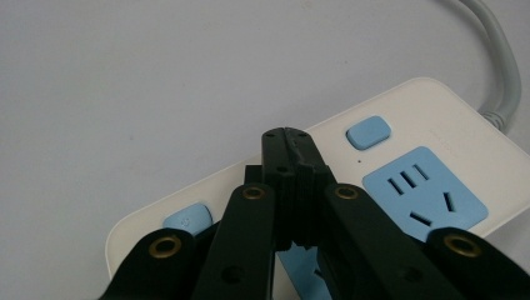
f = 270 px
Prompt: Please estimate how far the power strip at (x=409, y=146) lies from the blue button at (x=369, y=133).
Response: Roughly 1.7 centimetres in a straight line.

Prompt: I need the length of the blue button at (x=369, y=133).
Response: I'd say 1.8 centimetres.

